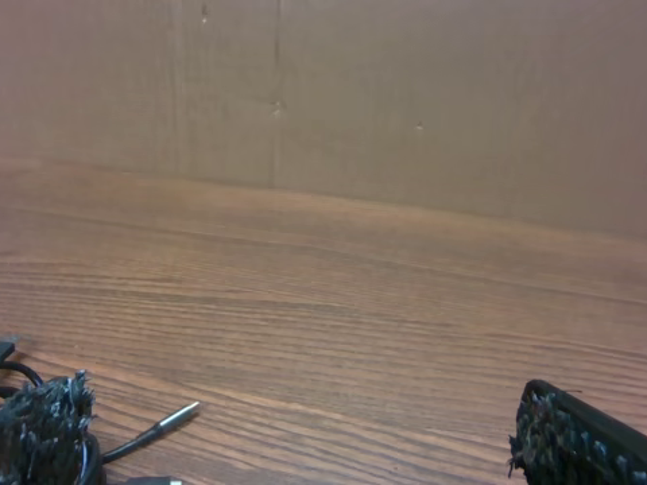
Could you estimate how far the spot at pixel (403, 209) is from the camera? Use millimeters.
about 606 millimeters
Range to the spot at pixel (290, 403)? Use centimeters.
about 30.9 centimeters
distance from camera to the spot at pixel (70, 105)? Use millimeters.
about 639 millimeters
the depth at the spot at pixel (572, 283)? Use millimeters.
about 473 millimeters
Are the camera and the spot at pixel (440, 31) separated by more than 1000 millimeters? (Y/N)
N
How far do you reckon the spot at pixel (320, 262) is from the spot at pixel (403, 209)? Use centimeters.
about 18.5 centimeters
